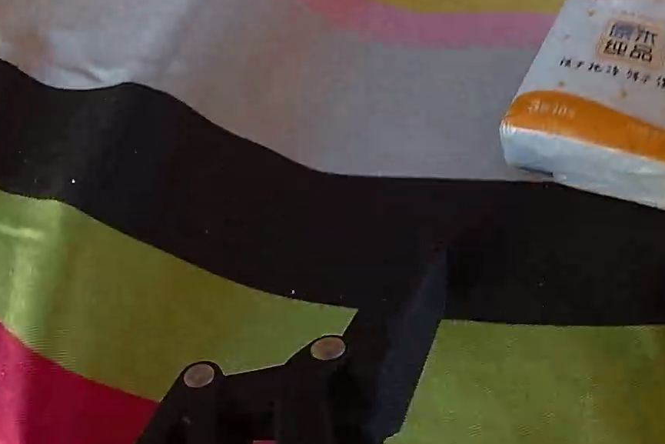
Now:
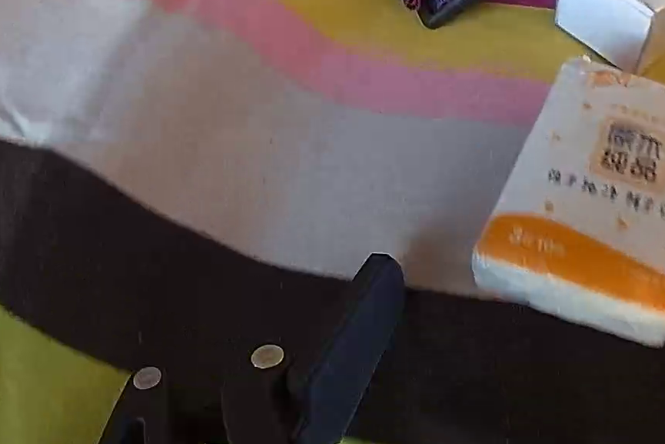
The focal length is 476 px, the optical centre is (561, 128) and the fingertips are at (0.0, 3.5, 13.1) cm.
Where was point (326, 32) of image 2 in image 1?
out of view
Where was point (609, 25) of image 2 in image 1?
out of view
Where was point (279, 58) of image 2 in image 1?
[327, 10]
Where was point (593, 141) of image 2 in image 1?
[597, 36]
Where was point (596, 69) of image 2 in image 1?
out of view
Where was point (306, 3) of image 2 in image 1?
out of view
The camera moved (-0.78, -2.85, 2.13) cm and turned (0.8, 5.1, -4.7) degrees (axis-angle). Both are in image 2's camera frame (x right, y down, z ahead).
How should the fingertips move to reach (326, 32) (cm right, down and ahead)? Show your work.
In image 1: out of view, so can't triangulate
Estimated depth ~ 15.6 cm
Right of the camera ~ -8.6 cm
Down from the camera ~ -3.5 cm
From the fingertips = (right, down, depth) - fingertips = (-8.6, -3.5, 15.6) - (0.0, 3.5, 13.1) = (-8.6, -7.0, 2.5) cm
Between the fingers? no
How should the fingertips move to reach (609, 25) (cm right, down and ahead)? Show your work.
In image 1: out of view, so can't triangulate
Estimated depth ~ 17.0 cm
Right of the camera = (x - centre x) * depth / focal length = (609 - 561) * 17.0 / 476 = 1.7 cm
Down from the camera = (y - centre y) * depth / focal length = (25 - 128) * 17.0 / 476 = -3.7 cm
From the fingertips = (right, down, depth) - fingertips = (1.7, -3.7, 17.0) - (0.0, 3.5, 13.1) = (1.7, -7.2, 3.9) cm
Between the fingers? no
